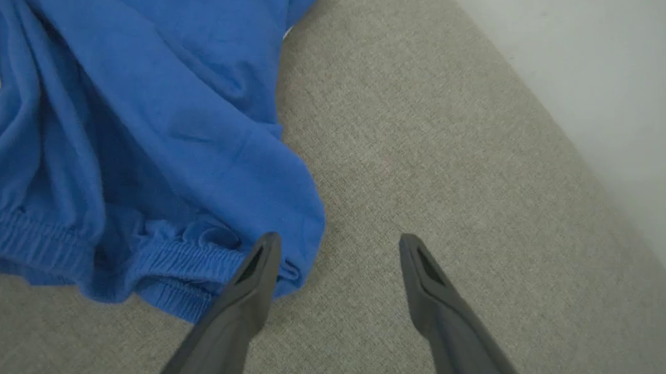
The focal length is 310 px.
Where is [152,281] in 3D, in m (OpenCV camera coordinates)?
(-0.090, 0.047, 0.153)

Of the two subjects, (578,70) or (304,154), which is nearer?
(304,154)

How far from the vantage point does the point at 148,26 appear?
16.1 cm

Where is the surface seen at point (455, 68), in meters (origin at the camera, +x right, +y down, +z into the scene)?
(0.108, -0.105, 0.275)

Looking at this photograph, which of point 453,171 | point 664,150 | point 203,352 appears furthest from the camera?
point 664,150

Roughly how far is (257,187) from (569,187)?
28.3 centimetres

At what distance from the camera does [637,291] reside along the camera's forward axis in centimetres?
27.3

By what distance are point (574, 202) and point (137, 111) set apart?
13.48 inches

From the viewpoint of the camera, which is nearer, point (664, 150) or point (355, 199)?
point (355, 199)

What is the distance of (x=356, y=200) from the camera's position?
0.690ft

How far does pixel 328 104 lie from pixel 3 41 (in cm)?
17.2

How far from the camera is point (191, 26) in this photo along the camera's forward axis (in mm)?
181

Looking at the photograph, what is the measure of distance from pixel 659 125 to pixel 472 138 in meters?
0.230

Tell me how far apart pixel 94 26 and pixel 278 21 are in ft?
0.320

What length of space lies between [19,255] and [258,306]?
11.5 centimetres

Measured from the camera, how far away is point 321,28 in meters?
0.243

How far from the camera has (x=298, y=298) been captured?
0.186 m

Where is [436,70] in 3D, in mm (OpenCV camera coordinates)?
(88, -100, 266)

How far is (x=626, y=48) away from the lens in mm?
287

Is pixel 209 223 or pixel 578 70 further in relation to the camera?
pixel 578 70

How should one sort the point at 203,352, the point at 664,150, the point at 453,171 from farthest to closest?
the point at 664,150
the point at 453,171
the point at 203,352

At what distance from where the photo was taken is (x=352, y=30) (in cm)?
25.2

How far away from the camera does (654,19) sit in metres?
0.260
